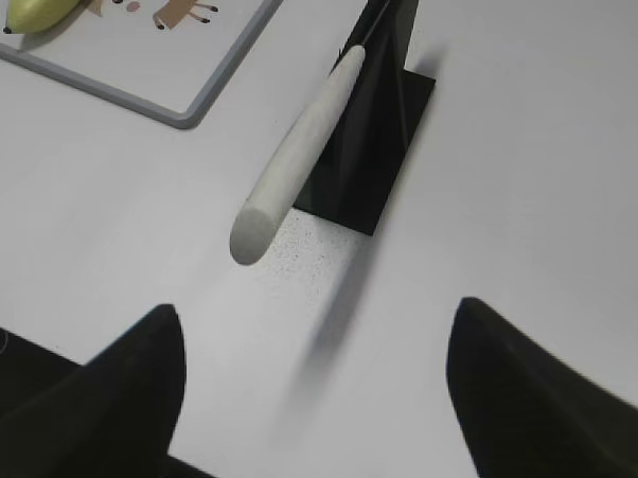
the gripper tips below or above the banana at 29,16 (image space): below
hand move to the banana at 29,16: 9 inches left, 2 inches up, 14 inches forward
